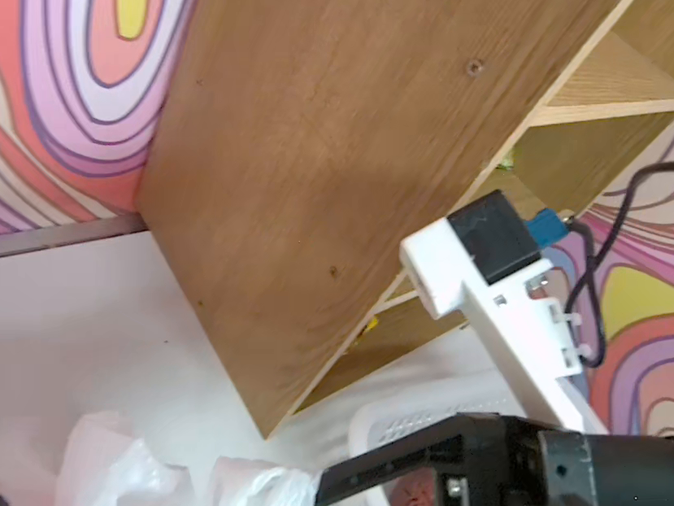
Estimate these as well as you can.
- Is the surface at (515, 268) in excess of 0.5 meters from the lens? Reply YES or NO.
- NO
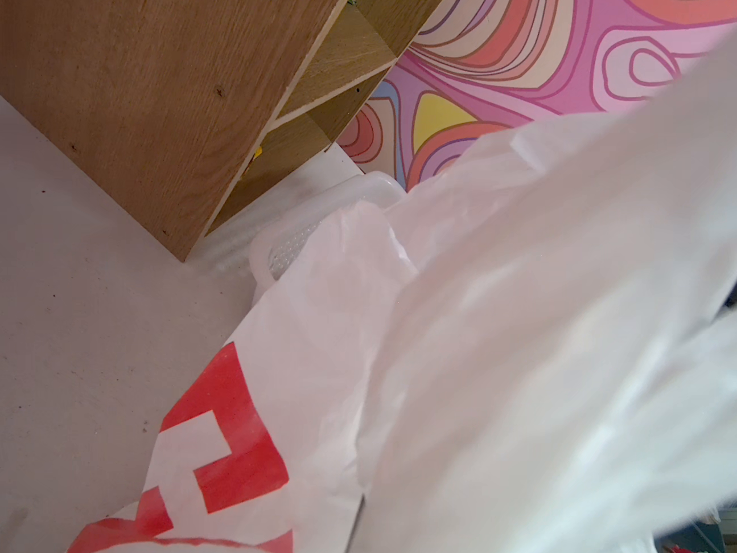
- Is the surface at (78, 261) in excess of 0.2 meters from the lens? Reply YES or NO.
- YES
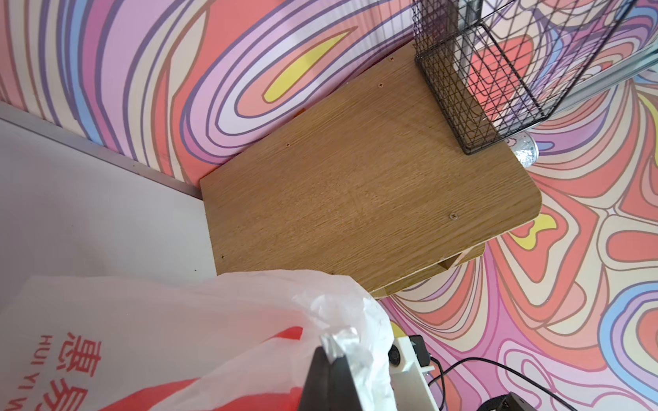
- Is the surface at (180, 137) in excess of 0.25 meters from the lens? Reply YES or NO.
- YES
